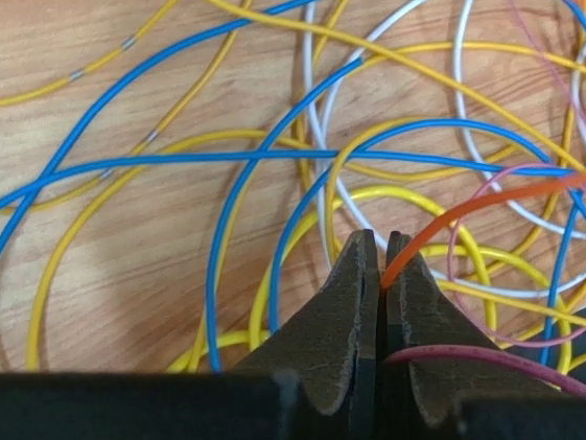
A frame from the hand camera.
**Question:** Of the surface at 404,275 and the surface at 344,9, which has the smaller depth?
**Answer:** surface at 404,275

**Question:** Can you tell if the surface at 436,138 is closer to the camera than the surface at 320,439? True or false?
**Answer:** False

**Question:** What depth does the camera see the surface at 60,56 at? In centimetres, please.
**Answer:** 15.9

